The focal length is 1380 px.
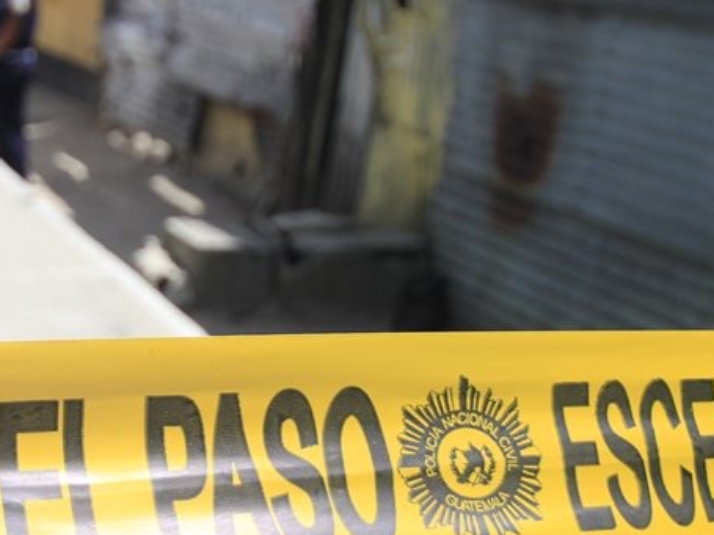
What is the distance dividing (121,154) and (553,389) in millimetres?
11737

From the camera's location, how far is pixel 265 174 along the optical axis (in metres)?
11.4

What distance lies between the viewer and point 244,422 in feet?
6.73

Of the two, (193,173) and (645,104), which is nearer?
(645,104)

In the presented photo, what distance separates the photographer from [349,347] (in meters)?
2.12

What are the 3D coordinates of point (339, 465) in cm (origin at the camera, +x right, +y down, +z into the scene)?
(-3, 30, 208)

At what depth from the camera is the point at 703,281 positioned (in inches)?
237

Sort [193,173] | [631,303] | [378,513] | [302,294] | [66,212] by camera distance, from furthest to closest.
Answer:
1. [193,173]
2. [66,212]
3. [302,294]
4. [631,303]
5. [378,513]

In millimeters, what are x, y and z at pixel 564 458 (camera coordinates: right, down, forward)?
(324, 303, 2219)

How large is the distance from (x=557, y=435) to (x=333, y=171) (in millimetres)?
7689

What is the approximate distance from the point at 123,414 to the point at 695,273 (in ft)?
14.6

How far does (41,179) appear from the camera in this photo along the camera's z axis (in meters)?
12.0

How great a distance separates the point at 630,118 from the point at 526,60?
0.93 meters

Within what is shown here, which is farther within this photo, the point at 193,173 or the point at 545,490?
the point at 193,173

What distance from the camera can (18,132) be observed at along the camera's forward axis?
8.73 metres

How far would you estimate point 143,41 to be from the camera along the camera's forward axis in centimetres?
1378

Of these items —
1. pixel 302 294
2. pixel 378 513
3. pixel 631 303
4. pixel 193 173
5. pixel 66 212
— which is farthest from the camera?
pixel 193 173

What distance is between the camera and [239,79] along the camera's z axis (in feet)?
38.6

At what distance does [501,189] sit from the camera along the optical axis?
7.45 meters

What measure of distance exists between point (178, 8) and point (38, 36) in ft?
18.1

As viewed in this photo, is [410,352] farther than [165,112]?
No

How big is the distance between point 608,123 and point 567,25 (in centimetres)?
64

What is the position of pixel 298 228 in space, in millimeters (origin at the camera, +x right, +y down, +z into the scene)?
(-357, -237, 8360)
